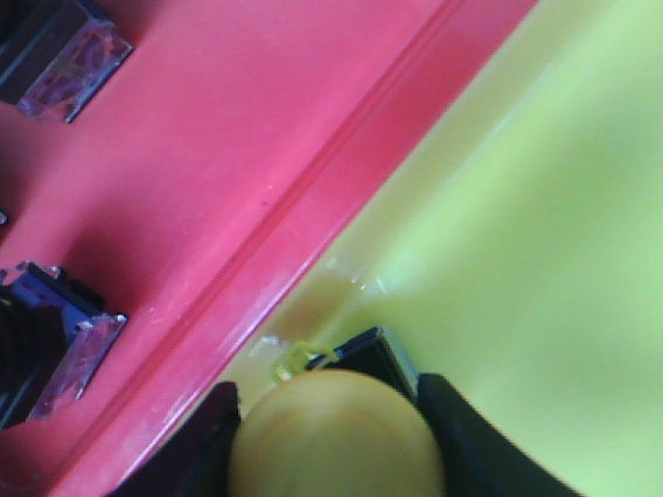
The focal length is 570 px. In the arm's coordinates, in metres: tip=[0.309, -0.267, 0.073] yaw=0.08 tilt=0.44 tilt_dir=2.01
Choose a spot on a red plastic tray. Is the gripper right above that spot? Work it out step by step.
Red plastic tray: pixel (252, 123)
Where the gripper would land: (338, 424)
Gap right in the picture: about -0.031 m
Gap up in the picture: about 0.078 m
Picture right, in the arm's axes = (cos(yaw), sin(yaw)) = (cos(0.08), sin(0.08)) = (0.997, 0.080)
Picture up, in the arm's axes = (-sin(yaw), cos(yaw)) = (-0.080, 0.997)
Move = gap right * picture right + gap up * picture up = -0.031 * (0.997, 0.080) + 0.078 * (-0.080, 0.997) = (-0.037, 0.075) m
New position = tip + move = (0.309, -0.267) + (-0.037, 0.075) = (0.272, -0.192) m
Length of the move = sqrt((-0.037)^2 + 0.075^2) = 0.084 m
Lined up (within 0.02 m)? 0.084 >= 0.02, so no
